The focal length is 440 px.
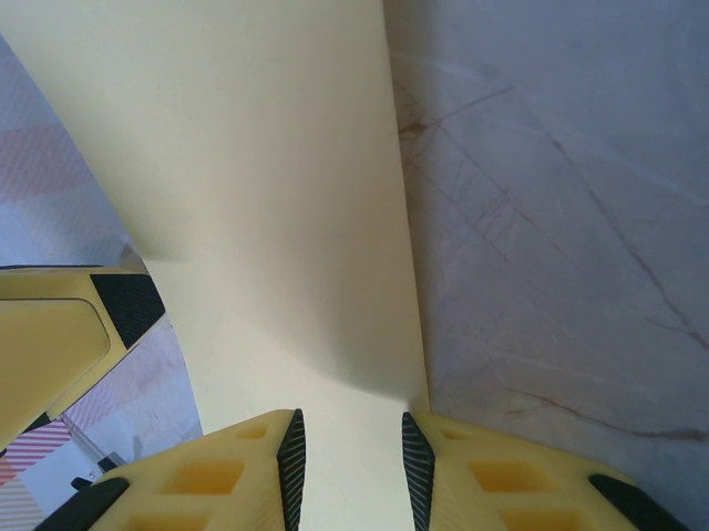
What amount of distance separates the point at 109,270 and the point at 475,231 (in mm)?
140

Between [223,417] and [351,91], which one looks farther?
[223,417]

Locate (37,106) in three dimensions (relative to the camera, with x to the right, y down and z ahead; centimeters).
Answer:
(-11.2, -5.8, 15.4)

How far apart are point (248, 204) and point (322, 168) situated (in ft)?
0.083

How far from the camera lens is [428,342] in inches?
3.11

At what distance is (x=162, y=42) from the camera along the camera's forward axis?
0.284 ft

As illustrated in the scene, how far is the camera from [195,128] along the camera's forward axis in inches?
3.65

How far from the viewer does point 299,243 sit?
0.087m

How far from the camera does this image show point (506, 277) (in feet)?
0.206

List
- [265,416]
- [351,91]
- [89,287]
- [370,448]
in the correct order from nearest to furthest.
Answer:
[351,91]
[265,416]
[370,448]
[89,287]

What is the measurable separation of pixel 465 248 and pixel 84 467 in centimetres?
74.3

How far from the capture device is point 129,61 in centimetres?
9.9

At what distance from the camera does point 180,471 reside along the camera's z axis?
0.216ft

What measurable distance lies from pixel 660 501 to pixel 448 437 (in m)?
0.031

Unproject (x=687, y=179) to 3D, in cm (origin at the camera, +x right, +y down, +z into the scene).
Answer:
(3.5, -0.9, 4.4)

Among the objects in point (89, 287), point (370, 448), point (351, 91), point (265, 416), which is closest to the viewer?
point (351, 91)

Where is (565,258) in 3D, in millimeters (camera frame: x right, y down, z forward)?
(28, -1, 56)

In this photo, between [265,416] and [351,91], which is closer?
[351,91]

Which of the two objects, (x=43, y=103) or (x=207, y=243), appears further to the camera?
(x=43, y=103)

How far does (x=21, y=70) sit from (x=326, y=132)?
0.143m

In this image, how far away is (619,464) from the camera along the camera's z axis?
0.064 meters

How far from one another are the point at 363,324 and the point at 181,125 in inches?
2.34

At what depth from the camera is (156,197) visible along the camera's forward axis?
0.395ft
